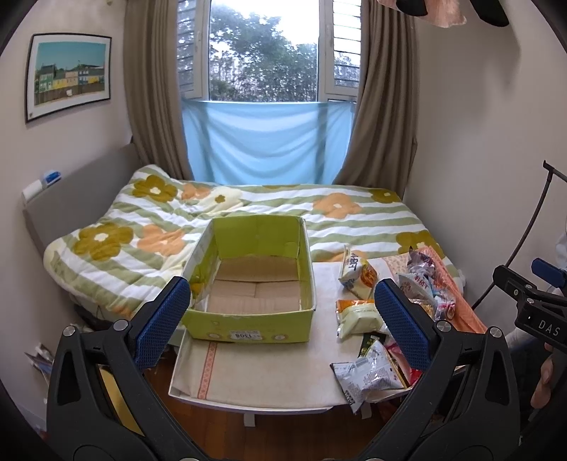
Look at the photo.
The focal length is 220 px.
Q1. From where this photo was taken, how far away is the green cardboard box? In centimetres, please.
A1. 64.9 cm

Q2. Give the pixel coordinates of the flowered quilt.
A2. (220, 209)

